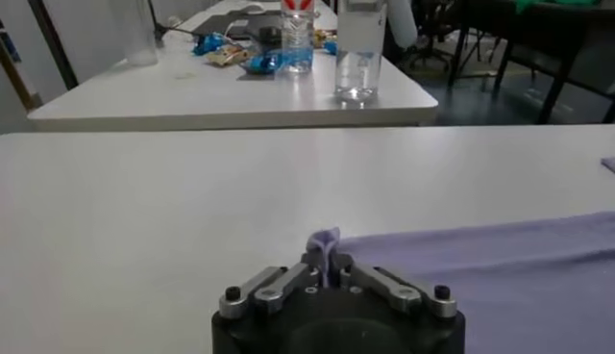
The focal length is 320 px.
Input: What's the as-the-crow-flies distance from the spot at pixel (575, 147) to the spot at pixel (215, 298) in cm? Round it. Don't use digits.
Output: Forty-two centimetres.
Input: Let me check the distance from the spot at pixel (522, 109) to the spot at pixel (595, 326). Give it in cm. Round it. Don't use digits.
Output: Two hundred eighty-five centimetres.
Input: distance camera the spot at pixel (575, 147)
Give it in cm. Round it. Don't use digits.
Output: Thirty-seven centimetres.
